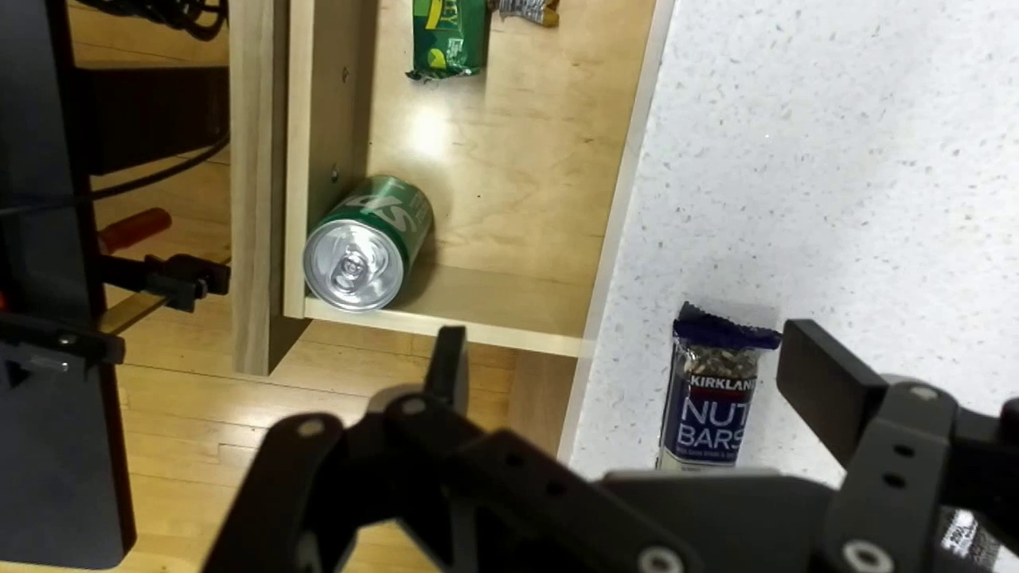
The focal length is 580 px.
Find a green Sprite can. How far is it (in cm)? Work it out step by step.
Location: (366, 241)
Opposite edges: (322, 220), (411, 264)
Apparent size = √((411 − 322)² + (264 − 220)²) = 99 px
Real size ≈ 5.1 cm
Distance = focal length × real size ÷ apparent size = 580 × 5.1 ÷ 99 = 29.9 cm
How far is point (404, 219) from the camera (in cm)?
33.3
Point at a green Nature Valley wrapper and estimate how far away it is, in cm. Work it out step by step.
Location: (462, 33)
Opposite edges: (414, 39), (484, 39)
Apparent size = 484 − 414 = 70 px
Real size ≈ 4.2 cm
Distance = focal length × real size ÷ apparent size = 580 × 4.2 ÷ 70 = 34.8 cm
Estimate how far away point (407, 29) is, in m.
0.36
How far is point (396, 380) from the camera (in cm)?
125.5
